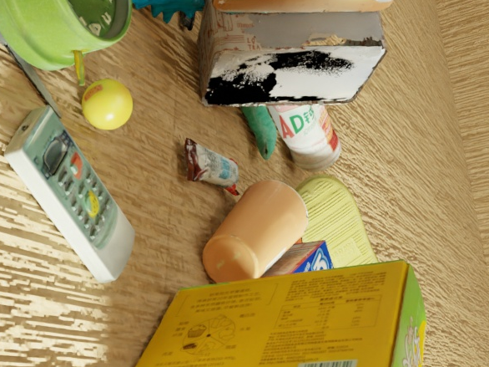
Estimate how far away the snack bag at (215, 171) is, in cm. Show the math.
Edge pixels: (186, 138), (236, 197)
True span across the view ~ 7.8 cm
Span in pixels = sqrt((236 - 186)**2 + (197 - 138)**2) = 77 px
Focal length ~ 770 px
Depth = focal length * true span / span in pixels = 770 * 7.8 / 77 = 78.0 cm
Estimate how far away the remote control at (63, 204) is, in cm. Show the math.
Edge pixels: (21, 123), (121, 272)
True span across the view ~ 13.2 cm
Span in pixels = sqrt((121 - 21)**2 + (272 - 123)**2) = 179 px
Depth = focal length * true span / span in pixels = 770 * 13.2 / 179 = 56.8 cm
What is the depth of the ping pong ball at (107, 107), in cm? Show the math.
Edge pixels: (81, 104), (133, 104)
True span across the view ~ 4.2 cm
Span in pixels = 133 - 81 = 52 px
Depth = focal length * true span / span in pixels = 770 * 4.2 / 52 = 62.2 cm
